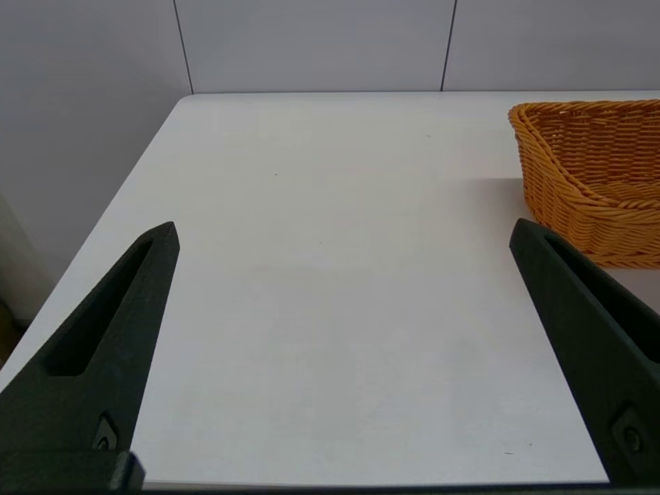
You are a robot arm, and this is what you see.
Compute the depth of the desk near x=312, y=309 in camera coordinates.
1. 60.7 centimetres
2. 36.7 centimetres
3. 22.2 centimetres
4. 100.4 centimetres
2
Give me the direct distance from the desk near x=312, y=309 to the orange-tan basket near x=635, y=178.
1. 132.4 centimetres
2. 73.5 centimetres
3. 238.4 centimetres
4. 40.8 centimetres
4
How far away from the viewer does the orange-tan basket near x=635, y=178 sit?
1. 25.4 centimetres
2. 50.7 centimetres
2
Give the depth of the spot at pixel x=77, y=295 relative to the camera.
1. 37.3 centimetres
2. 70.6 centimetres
1
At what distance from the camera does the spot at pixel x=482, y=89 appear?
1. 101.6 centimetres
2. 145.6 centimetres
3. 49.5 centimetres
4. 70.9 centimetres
4
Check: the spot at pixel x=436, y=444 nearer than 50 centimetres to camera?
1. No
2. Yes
2
